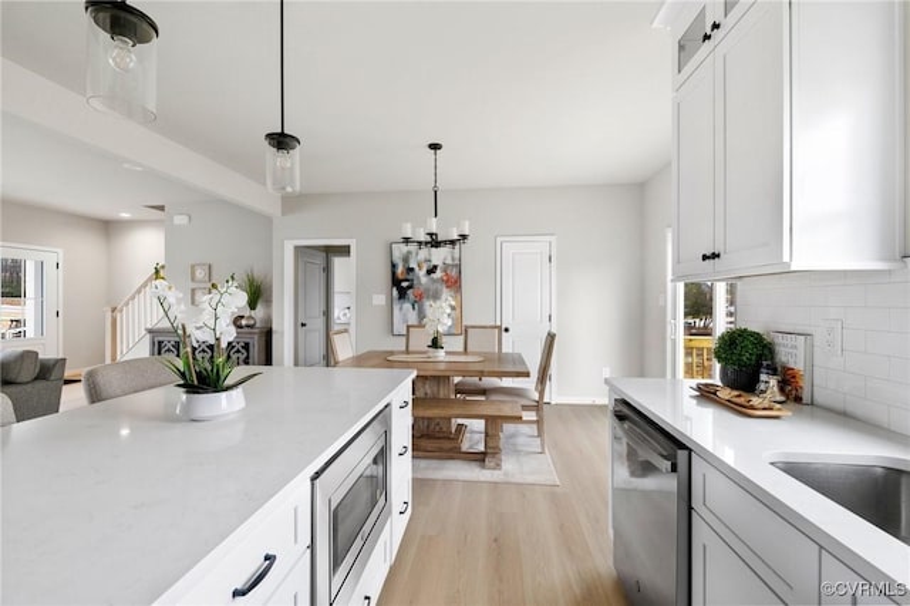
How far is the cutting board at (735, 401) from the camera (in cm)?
137.8
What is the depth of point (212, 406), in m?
1.220
